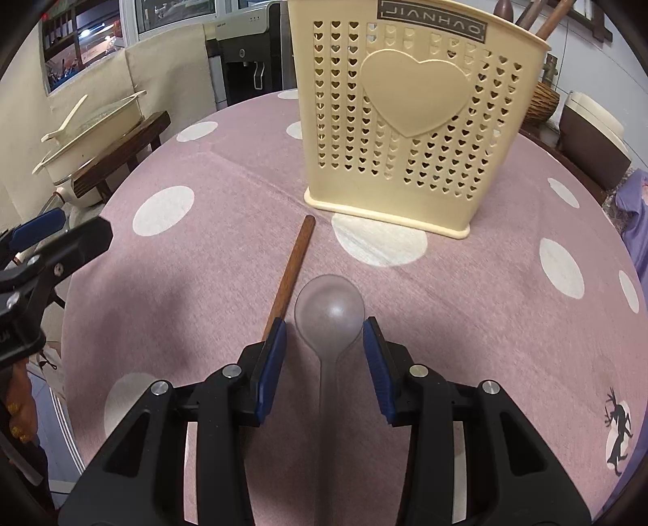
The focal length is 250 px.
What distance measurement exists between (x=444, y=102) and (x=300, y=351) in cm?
14.9

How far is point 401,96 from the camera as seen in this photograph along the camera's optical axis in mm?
104

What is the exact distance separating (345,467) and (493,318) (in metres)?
0.122

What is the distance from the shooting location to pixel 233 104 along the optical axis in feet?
2.585

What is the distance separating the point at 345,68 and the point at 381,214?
0.105 metres

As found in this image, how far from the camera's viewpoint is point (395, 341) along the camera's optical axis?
0.124 meters

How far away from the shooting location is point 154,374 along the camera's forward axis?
108 millimetres

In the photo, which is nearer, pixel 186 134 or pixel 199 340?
pixel 199 340

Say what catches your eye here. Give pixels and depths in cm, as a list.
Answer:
- translucent plastic spoon (329, 320): 12.3 cm
- cream perforated utensil holder (409, 134): 12.1 cm
- brown wooden stick (290, 275): 14.5 cm

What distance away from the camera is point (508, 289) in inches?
5.52

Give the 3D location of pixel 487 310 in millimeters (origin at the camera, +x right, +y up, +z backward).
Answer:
(103, -31, -132)

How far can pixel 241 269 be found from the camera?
0.152 metres

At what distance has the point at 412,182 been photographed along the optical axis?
0.485ft

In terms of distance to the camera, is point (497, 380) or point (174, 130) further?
point (174, 130)

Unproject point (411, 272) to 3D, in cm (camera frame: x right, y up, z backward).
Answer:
(5.4, -0.7, -15.0)

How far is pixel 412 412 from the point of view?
2.44 inches

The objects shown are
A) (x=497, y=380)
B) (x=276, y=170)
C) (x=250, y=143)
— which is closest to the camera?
(x=497, y=380)

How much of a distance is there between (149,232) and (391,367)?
8.20 inches
